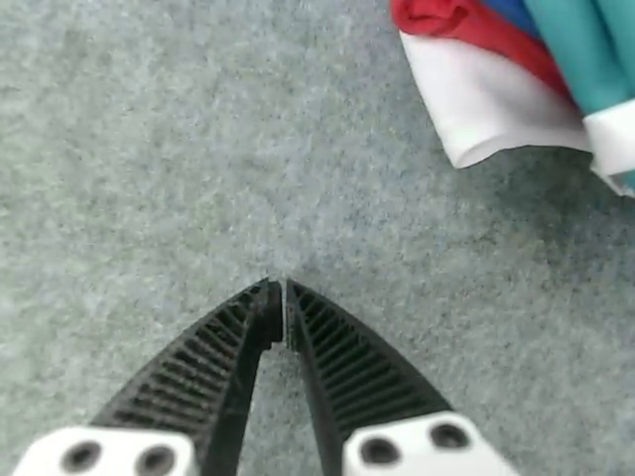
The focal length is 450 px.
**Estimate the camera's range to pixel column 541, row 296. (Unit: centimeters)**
approx. 14.2 cm

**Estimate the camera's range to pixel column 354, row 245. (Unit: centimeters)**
approx. 13.7 cm

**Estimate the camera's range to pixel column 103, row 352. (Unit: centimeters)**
approx. 12.9 cm

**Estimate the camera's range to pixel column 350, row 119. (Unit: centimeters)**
approx. 13.7 cm

